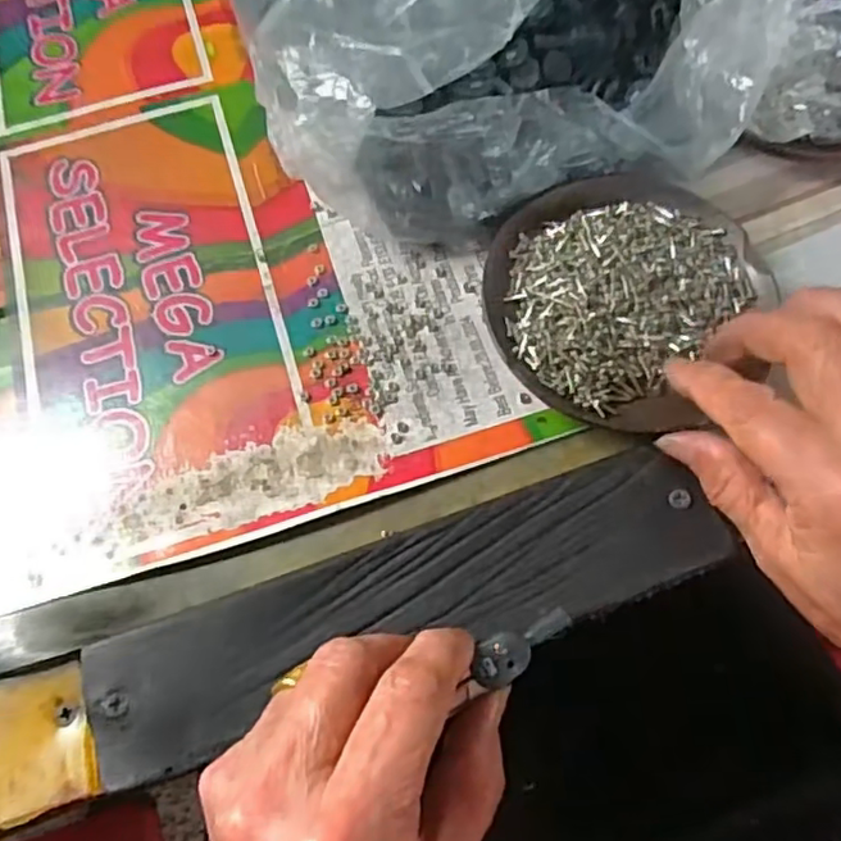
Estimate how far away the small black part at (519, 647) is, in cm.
22.6
